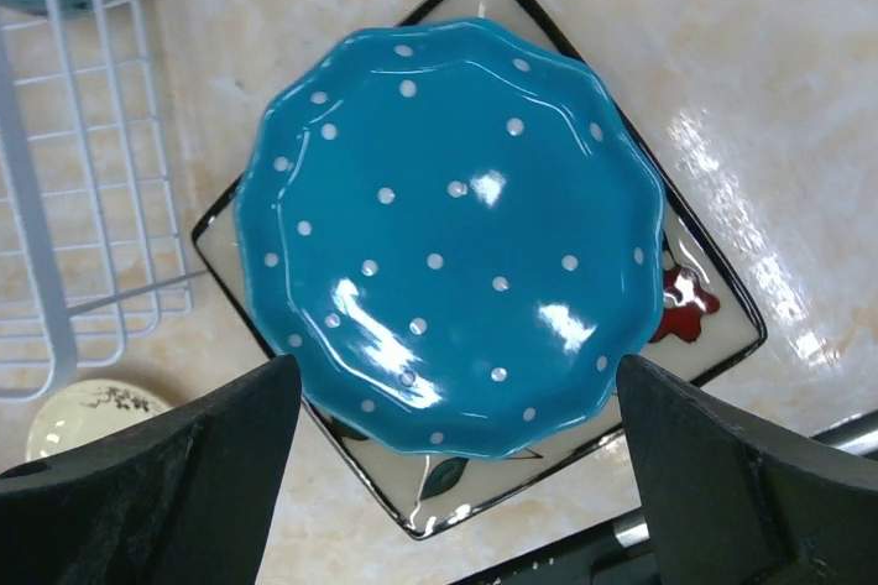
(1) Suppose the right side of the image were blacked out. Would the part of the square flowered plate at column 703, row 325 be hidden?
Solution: yes
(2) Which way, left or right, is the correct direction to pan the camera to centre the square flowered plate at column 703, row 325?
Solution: right
